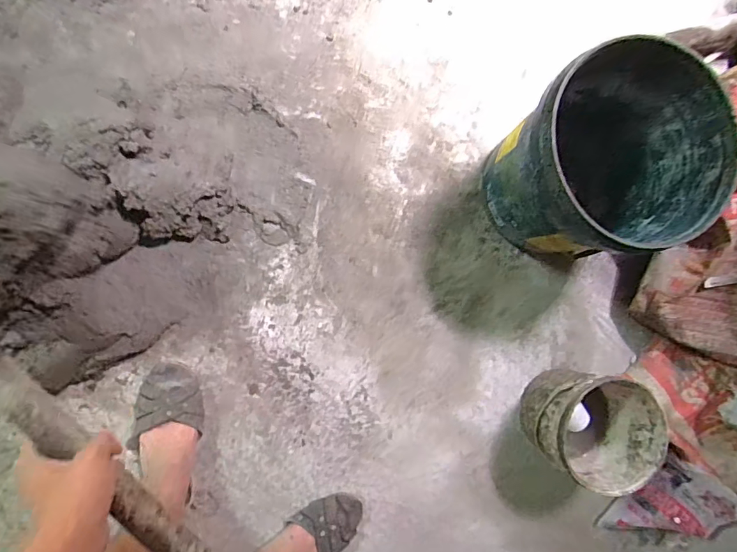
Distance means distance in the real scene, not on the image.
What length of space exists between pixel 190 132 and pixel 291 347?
424 millimetres

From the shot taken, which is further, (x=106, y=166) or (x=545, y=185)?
(x=106, y=166)

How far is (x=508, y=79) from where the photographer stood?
0.98 m

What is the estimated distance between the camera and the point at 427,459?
92.6 centimetres

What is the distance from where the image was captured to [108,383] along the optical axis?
0.85 m

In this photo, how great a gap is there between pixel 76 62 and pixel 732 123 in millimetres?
1099

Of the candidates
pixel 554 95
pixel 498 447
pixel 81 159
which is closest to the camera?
pixel 554 95

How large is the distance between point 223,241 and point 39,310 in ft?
0.99

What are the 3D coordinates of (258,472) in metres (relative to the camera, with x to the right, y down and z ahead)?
(-0.205, 0.368, 0.874)

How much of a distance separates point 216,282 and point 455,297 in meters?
0.47

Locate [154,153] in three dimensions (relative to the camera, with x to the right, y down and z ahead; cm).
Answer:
(-35.7, -20.5, 80.1)

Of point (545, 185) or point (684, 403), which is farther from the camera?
point (684, 403)

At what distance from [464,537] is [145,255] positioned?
2.700 feet

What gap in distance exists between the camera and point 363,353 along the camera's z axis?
2.997ft

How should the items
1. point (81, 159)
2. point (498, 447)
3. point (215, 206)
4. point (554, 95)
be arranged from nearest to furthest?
point (554, 95), point (81, 159), point (215, 206), point (498, 447)

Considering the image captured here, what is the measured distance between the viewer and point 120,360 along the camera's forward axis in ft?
2.78

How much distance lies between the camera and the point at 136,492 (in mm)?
429

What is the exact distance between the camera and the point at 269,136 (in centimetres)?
89.6

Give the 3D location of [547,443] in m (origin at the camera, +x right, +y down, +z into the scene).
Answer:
(0.320, 0.299, 0.814)

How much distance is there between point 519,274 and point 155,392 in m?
0.73

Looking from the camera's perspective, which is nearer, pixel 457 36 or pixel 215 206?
pixel 215 206

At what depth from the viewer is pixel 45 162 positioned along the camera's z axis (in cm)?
70.4

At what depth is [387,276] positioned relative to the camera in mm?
926
